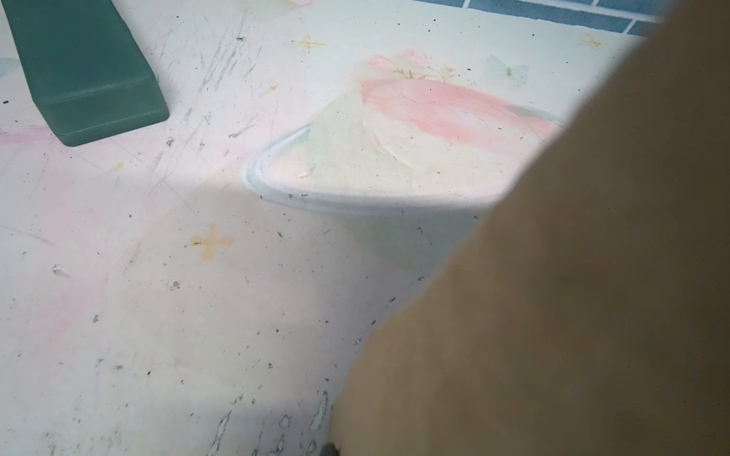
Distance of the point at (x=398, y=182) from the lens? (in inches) 9.2 in
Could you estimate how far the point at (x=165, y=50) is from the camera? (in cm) 27.8 cm
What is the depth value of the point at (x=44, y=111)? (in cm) 18.6 cm
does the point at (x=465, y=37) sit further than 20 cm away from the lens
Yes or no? Yes
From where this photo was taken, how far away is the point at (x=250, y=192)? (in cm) 20.6 cm
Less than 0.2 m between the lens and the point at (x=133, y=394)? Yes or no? Yes
